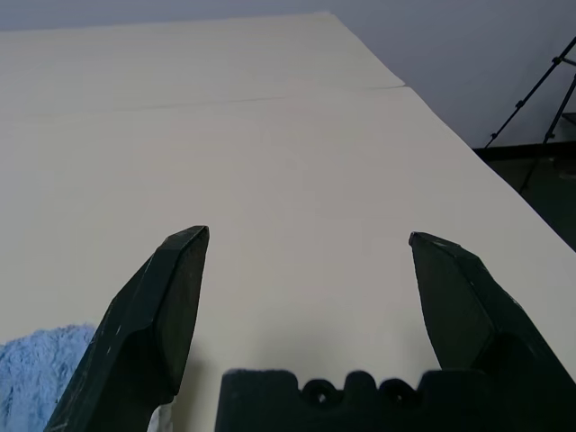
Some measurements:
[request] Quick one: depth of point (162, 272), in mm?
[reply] The depth is 86 mm.
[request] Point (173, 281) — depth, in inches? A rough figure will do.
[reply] Roughly 3 in.
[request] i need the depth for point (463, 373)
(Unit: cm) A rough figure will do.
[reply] I'd say 6 cm.
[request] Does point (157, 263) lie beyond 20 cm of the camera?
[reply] No.
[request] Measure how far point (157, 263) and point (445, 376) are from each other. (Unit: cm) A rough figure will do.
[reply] Just about 7 cm.
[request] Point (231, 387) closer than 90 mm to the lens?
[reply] Yes.
